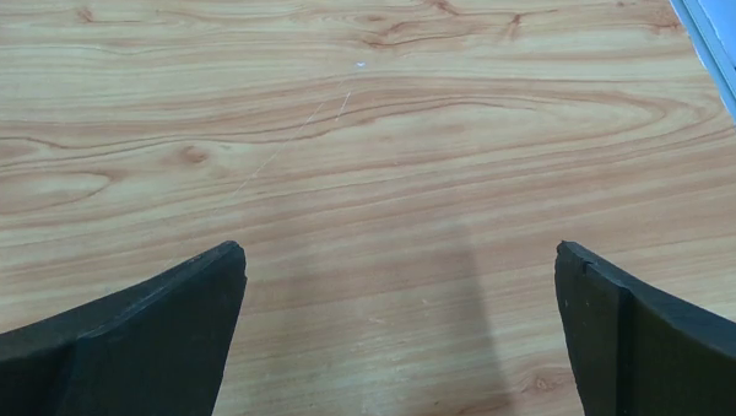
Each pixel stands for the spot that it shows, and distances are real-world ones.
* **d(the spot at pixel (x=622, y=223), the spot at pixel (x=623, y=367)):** 14.2 cm
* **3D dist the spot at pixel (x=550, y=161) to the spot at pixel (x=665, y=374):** 16.2 cm
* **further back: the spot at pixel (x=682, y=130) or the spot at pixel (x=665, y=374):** the spot at pixel (x=682, y=130)
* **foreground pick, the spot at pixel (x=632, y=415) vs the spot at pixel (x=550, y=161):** the spot at pixel (x=632, y=415)
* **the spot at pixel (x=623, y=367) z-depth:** 9.7 cm
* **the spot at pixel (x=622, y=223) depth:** 22.2 cm
